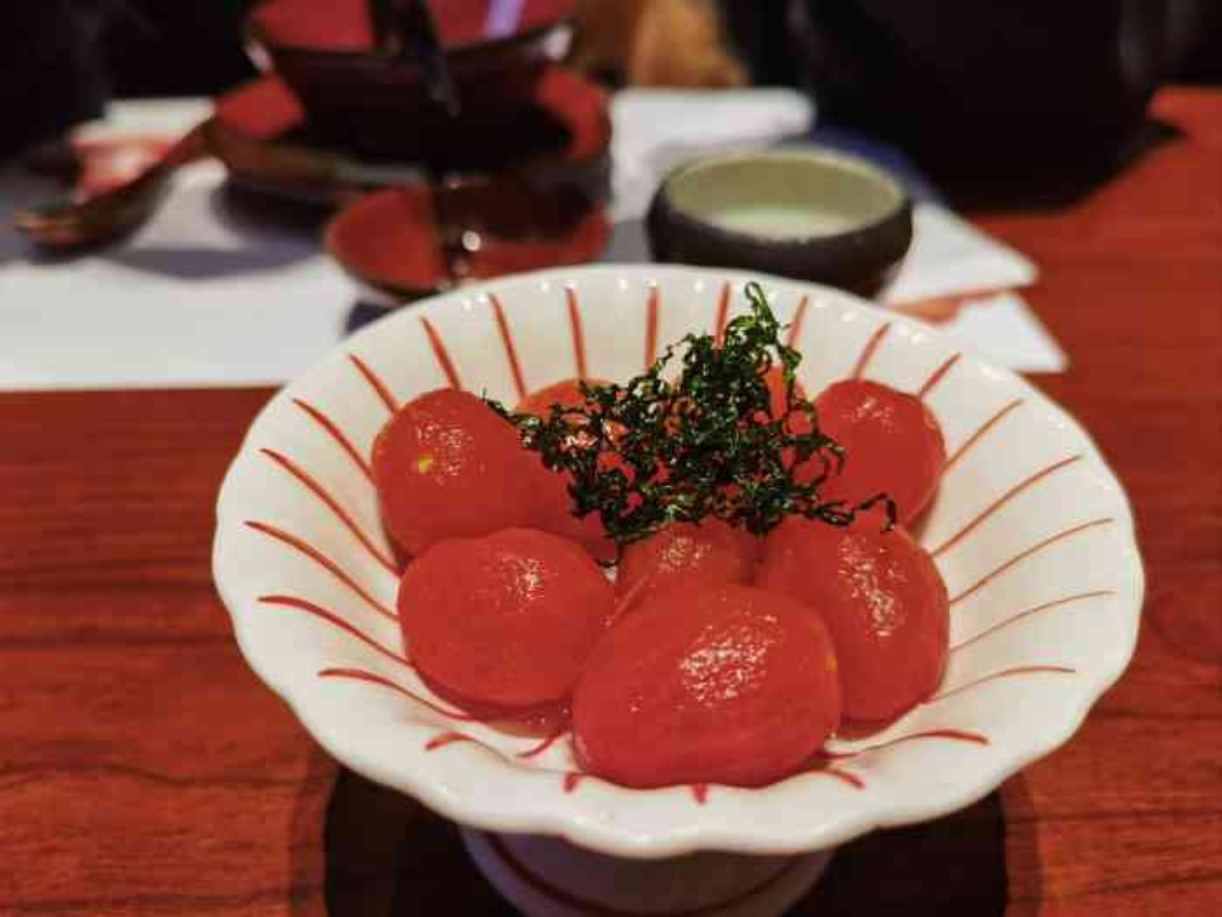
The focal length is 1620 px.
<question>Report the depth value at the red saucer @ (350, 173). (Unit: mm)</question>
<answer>401 mm.</answer>
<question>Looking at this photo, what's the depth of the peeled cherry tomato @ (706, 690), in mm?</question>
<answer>203 mm.</answer>
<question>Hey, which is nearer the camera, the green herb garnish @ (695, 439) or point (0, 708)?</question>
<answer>The green herb garnish @ (695, 439).</answer>
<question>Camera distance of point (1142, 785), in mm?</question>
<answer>255 mm.</answer>
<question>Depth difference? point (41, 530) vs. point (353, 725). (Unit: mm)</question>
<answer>103 mm.</answer>
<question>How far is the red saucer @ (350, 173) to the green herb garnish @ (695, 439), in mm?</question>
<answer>203 mm.</answer>
